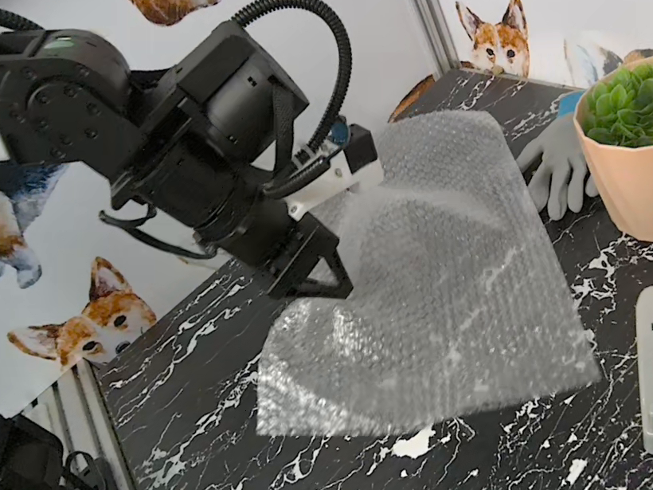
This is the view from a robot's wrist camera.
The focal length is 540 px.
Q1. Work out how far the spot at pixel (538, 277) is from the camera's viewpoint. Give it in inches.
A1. ~21 inches

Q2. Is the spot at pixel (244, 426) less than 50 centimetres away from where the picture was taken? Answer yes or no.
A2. No

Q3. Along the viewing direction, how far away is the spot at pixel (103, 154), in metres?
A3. ~0.36 metres

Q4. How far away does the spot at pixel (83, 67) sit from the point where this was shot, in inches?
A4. ~13 inches

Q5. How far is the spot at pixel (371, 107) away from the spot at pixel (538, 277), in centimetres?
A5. ~50 centimetres

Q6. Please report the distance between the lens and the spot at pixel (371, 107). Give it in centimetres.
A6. ~94 centimetres

